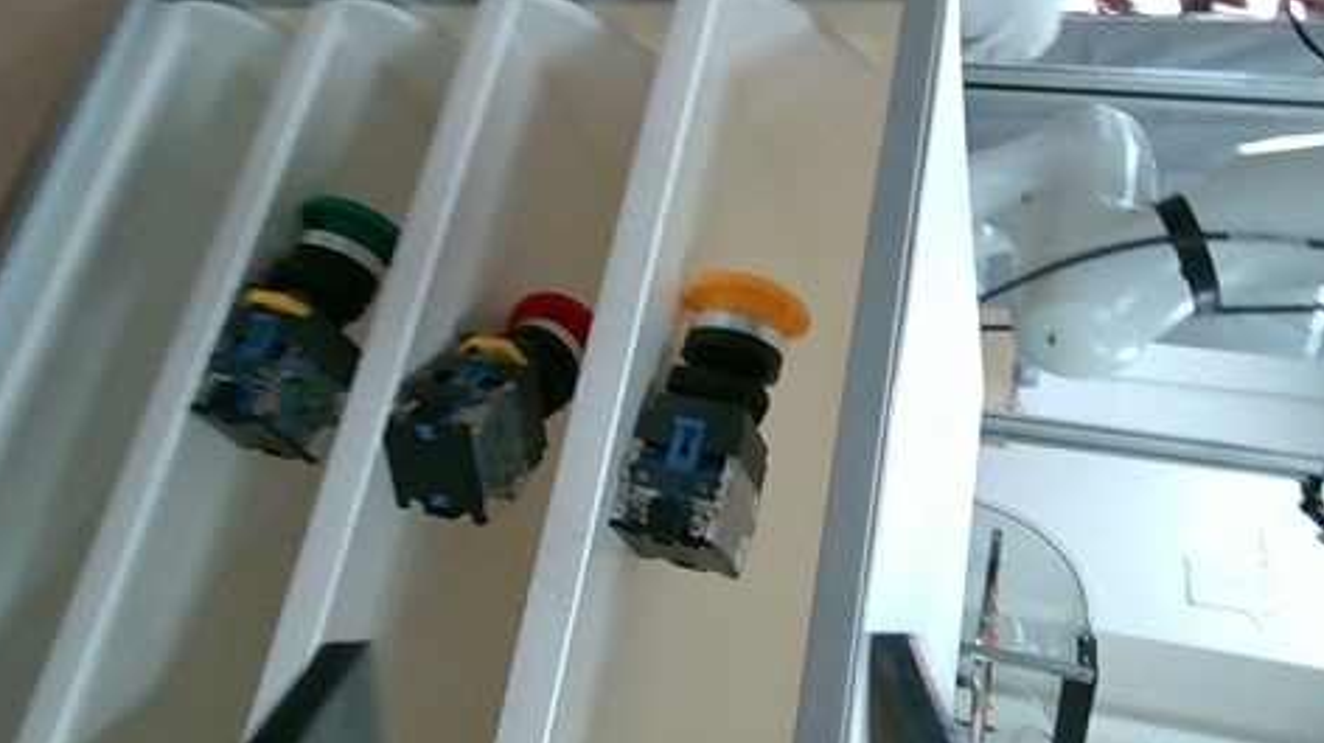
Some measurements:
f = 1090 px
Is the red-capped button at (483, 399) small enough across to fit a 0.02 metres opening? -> No.
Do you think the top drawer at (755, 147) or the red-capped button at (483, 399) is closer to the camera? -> The red-capped button is in front.
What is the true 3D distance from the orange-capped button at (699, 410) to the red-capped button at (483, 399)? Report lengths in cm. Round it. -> approx 6 centimetres
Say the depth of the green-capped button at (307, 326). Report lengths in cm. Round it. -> The depth is 32 centimetres.
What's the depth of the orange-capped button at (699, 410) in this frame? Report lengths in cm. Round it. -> It's 29 centimetres away.
